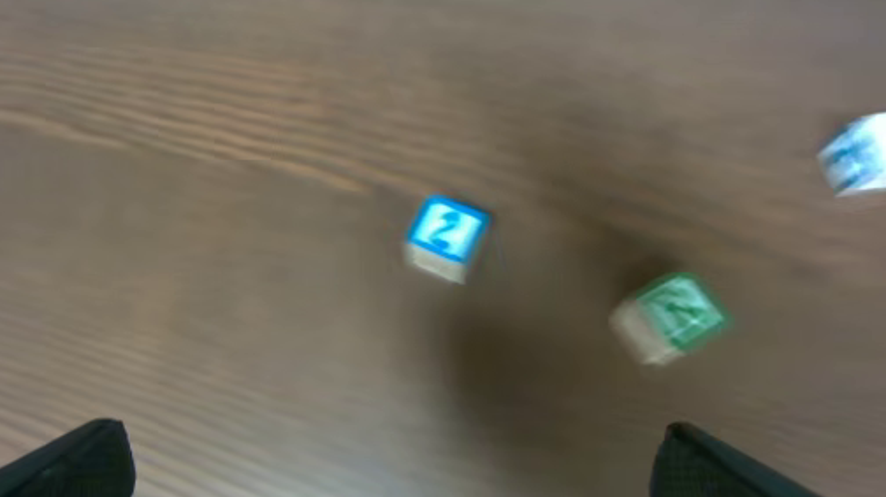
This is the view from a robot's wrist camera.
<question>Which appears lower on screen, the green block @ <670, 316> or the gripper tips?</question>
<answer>The gripper tips</answer>
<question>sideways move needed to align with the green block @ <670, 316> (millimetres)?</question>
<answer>Right: 126 mm</answer>
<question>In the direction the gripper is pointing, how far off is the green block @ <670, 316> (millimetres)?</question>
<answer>~145 mm</answer>
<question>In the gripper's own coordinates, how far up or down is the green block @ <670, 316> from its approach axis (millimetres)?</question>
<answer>Down: 65 mm</answer>
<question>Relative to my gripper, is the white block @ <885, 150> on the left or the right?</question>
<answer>Right</answer>
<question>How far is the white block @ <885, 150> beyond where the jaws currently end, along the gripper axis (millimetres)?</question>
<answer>~199 mm</answer>
